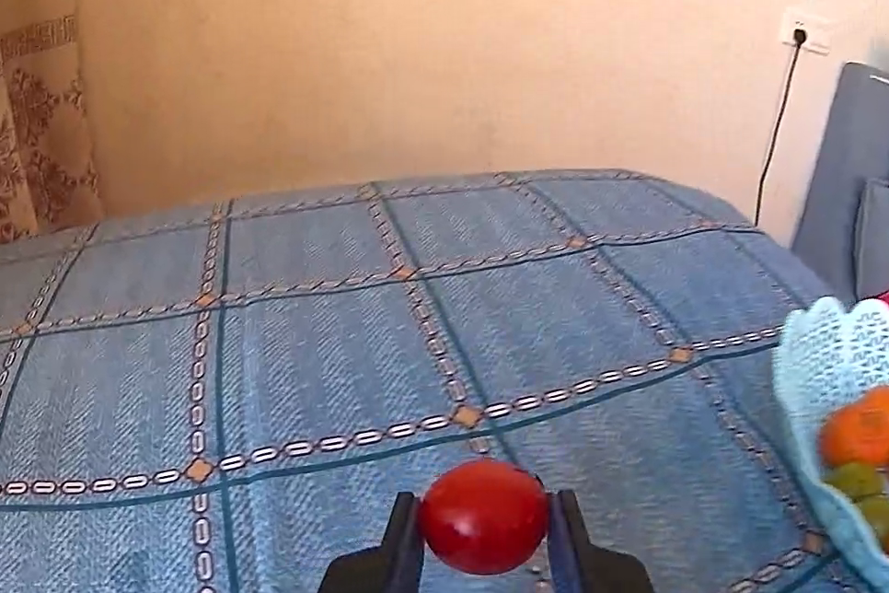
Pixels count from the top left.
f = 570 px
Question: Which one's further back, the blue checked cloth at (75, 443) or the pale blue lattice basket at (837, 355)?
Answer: As for the blue checked cloth at (75, 443) and the pale blue lattice basket at (837, 355), the farther away is the pale blue lattice basket.

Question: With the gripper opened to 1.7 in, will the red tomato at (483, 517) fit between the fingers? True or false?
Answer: True

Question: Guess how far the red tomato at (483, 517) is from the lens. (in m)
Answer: Seen from the camera, the red tomato at (483, 517) lies at a depth of 0.113 m.

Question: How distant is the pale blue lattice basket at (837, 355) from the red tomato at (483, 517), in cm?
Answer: The 3D distance between the red tomato at (483, 517) and the pale blue lattice basket at (837, 355) comes to 26.2 cm.

